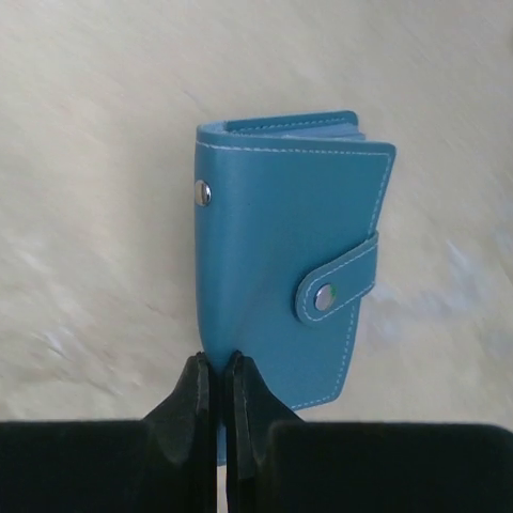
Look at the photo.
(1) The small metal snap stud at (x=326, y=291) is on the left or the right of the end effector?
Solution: right
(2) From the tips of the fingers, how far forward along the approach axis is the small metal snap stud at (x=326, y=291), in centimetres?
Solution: 2.4
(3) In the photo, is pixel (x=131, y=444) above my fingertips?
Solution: no
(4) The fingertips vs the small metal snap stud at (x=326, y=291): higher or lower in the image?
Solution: lower
